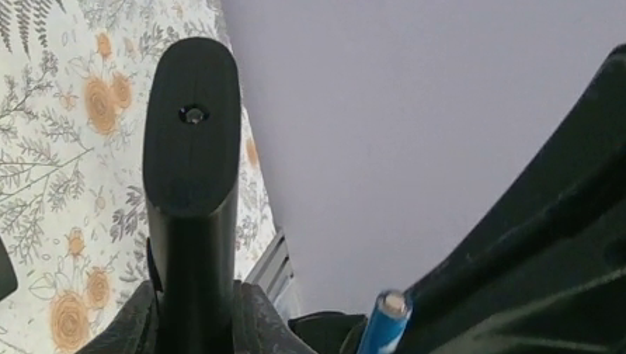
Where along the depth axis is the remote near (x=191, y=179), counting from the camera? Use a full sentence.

The z-distance from the camera to the remote near (x=191, y=179) is 3.3 inches.

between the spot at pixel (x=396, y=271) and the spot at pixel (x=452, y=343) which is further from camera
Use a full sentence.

Of the pair the spot at pixel (x=396, y=271) and the spot at pixel (x=452, y=343), the one farther out is the spot at pixel (x=396, y=271).

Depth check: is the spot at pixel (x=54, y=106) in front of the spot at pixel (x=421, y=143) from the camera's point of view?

yes

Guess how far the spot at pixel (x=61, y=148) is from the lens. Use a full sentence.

The camera is separated from the spot at pixel (x=61, y=148) by 15.4 inches.

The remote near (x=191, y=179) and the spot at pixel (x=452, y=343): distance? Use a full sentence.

The straight-line distance between the remote near (x=191, y=179) and the spot at pixel (x=452, y=343) is 4.9 inches.

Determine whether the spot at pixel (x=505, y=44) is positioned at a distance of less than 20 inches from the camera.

no

